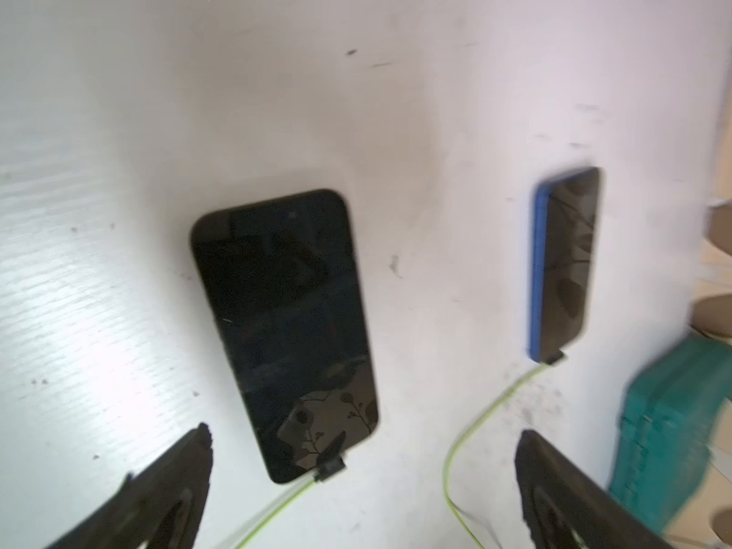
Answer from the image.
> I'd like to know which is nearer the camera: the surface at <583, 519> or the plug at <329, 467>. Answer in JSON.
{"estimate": "surface at <583, 519>"}
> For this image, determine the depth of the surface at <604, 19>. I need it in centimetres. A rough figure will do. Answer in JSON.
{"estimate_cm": 21}
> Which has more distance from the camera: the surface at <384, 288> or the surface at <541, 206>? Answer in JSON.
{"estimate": "surface at <541, 206>"}
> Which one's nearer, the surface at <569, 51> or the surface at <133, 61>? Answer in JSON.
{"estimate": "surface at <133, 61>"}
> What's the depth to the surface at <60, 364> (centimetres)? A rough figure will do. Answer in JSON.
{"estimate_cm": 12}
